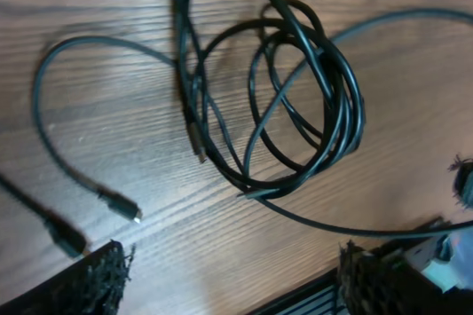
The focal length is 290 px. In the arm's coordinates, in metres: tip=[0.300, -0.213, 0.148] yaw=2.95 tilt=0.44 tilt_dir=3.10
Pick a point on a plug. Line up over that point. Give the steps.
Plug: pixel (68, 238)
Spot straight below the gripper: (152, 128)
Error right in the picture: about -0.074 m
Error up in the picture: about -0.081 m
Picture right, in the arm's axes = (cos(yaw), sin(yaw)) = (cos(2.95), sin(2.95)) = (-0.982, 0.190)
Picture up, in the arm's axes = (-sin(yaw), cos(yaw)) = (-0.190, -0.982)
Move = error right * picture right + error up * picture up = -0.074 * (-0.982, 0.190) + (-0.081) * (-0.190, -0.982) = (0.088, 0.065) m
New position = tip + move = (0.300, -0.213) + (0.088, 0.065) = (0.388, -0.148) m
Length of the move = sqrt(0.088^2 + 0.065^2) = 0.109 m
Lined up before the move (within 0.02 m)? 0.109 >= 0.02, so no
